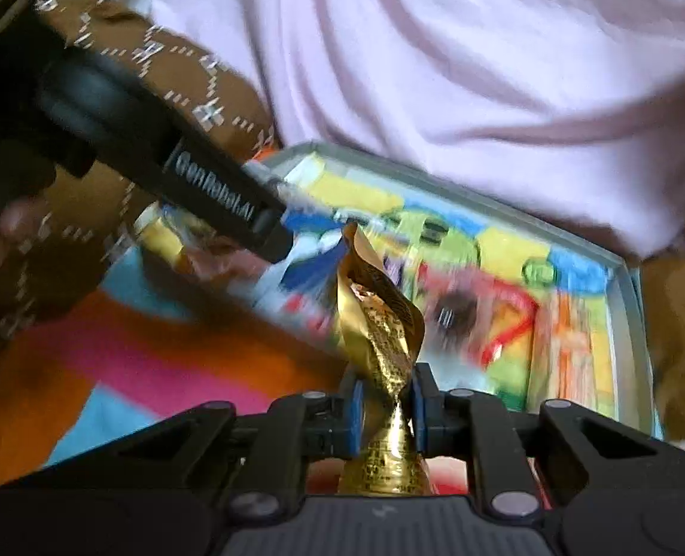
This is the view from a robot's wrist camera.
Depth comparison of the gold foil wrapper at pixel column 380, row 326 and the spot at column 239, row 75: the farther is the spot at column 239, row 75.
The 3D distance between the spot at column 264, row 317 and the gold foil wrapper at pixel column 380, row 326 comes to 12.7 cm.
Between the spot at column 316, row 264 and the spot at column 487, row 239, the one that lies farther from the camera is the spot at column 487, row 239.
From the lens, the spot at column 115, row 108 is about 8.6 cm away.
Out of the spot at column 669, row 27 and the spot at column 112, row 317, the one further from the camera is the spot at column 669, row 27.
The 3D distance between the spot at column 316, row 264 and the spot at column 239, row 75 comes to 25.0 cm.
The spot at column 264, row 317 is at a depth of 25.0 cm.
